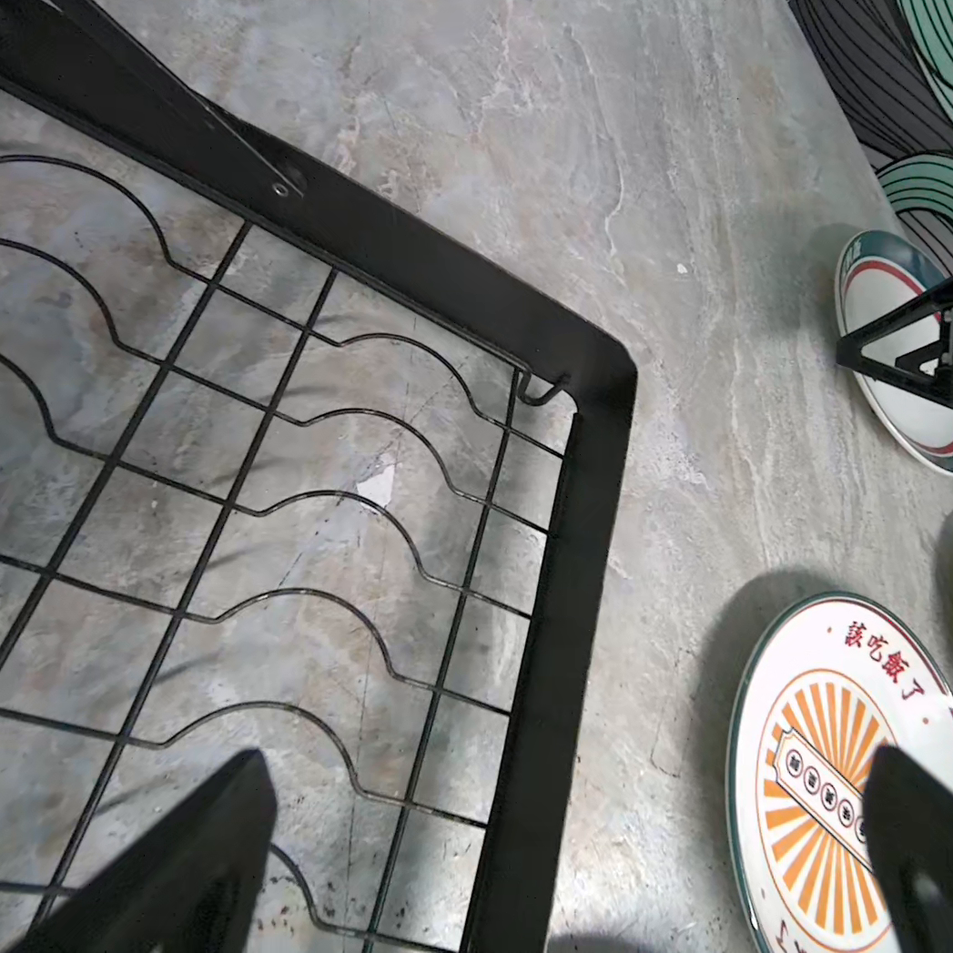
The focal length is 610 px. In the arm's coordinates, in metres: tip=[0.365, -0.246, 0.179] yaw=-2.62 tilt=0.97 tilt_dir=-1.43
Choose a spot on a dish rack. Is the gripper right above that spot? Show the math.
Dish rack: at (92, 363)
Spot straight below the gripper: (362, 728)
Error right in the image ≈ -0.107 m
Error up in the image ≈ 0.110 m
Image right, in the arm's axes = (cos(yaw), sin(yaw)) = (cos(-2.62), sin(-2.62)) = (-0.867, -0.498)
Image up, in the arm's axes = (-sin(yaw), cos(yaw)) = (0.498, -0.867)
Move = error right × image right + error up × image up = -0.107 × (-0.867, -0.498) + 0.110 × (0.498, -0.867) = (0.148, -0.042) m
New position = tip + move = (0.365, -0.246) + (0.148, -0.042) = (0.513, -0.288) m
Length of the move = √(0.148² + (-0.042)²) = 0.154 m
Lined up (within 0.02 m)? 0.154 ≥ 0.02, so no
